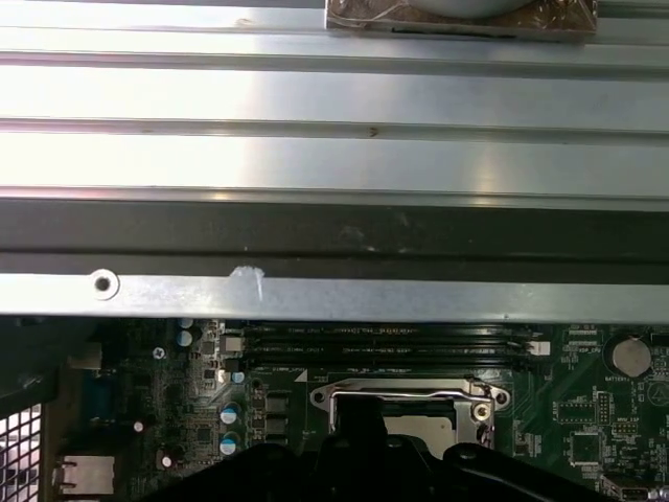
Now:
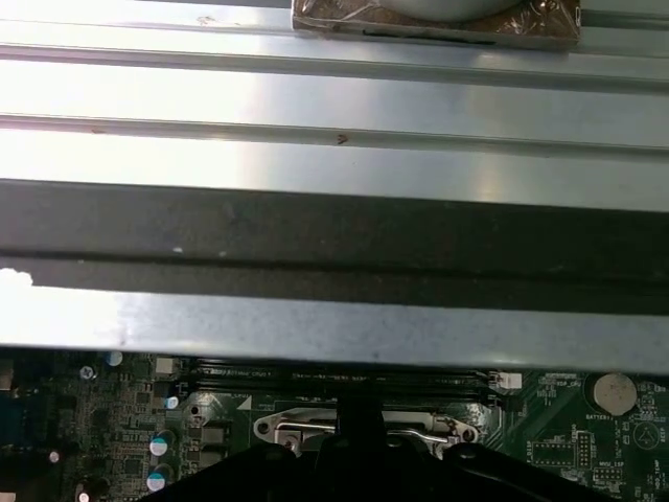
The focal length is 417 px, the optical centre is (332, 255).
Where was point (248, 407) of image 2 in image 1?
[304, 379]
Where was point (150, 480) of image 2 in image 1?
[222, 445]
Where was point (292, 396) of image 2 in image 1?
[343, 368]
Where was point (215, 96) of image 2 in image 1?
[256, 95]
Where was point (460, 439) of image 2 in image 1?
[494, 401]
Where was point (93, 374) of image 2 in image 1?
[164, 355]
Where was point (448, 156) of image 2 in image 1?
[474, 145]
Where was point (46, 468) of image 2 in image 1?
[130, 437]
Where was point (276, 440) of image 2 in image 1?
[331, 408]
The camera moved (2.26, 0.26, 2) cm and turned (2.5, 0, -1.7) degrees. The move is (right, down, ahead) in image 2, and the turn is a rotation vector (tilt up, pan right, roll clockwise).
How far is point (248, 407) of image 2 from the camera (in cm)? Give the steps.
Match in image 1: (304, 379)
Lens distortion: small
With the camera's turn undone = (304, 379) rotated by (-2.5, 0, 1.7) degrees = (300, 398)
Disparity in x = 300 - 248 = 52 px
Pixels from centre = 300 - 332 = -32 px
Depth = (focal length · move right - pixels from centre · move ahead) / disparity = (417 · 2.26 - (-32) · 2) / 52 = (942.42 - (-64)) / 52 = 1006.42 / 52 = 19.4 cm
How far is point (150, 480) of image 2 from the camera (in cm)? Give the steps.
Match in image 1: (222, 445)
Lens distortion: small
With the camera's turn undone = (222, 445) rotated by (-2.5, 0, 1.7) degrees = (214, 464)
Disparity in x = 214 - 150 = 64 px
Pixels from centre = 214 - 332 = -118 px
Depth = (focal length · move right - pixels from centre · move ahead) / disparity = (417 · 2.26 - (-118) · 2) / 64 = (942.42 - (-236)) / 64 = 1178.42 / 64 = 18.4 cm
